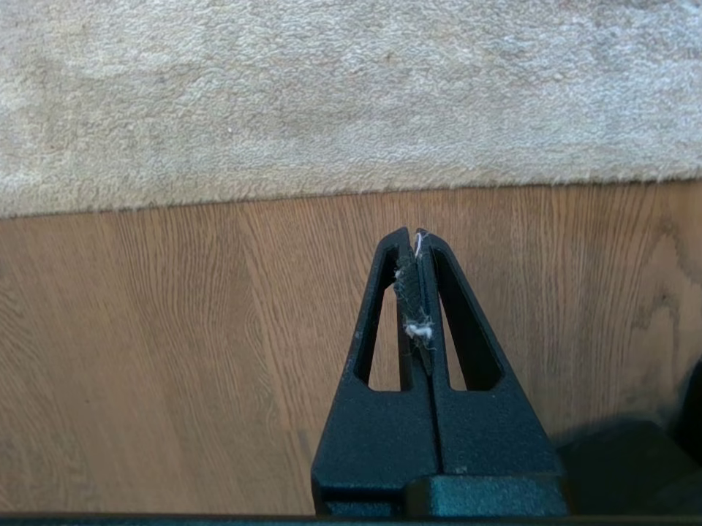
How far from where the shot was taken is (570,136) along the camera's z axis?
38.6 centimetres

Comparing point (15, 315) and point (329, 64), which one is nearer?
point (329, 64)

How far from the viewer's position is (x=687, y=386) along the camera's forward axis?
1.616ft

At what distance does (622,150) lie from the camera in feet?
1.238

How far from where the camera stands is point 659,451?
1.443 ft

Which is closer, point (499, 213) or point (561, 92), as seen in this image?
point (561, 92)

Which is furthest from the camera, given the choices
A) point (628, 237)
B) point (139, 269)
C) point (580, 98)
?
point (139, 269)

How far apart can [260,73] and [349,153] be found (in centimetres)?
9.8

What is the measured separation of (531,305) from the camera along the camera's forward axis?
0.470m

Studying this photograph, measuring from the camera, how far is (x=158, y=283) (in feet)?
1.642

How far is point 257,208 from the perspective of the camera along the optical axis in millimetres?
457

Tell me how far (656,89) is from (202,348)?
0.491 meters

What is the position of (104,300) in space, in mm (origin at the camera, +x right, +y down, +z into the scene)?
(-261, 40, 517)

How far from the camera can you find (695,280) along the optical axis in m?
0.445

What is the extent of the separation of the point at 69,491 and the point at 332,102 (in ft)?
2.032

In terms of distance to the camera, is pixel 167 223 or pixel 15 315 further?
pixel 15 315

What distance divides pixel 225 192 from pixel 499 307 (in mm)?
288

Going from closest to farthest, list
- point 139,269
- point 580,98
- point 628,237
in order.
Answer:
point 580,98, point 628,237, point 139,269

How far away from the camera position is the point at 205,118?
1.374 ft

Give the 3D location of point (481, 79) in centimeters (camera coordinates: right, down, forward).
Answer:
(10.6, -14.8, 38.4)

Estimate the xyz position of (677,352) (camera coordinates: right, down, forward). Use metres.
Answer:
(0.340, 0.093, 0.477)

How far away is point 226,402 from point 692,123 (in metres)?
0.530

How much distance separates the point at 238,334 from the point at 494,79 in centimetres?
35.3
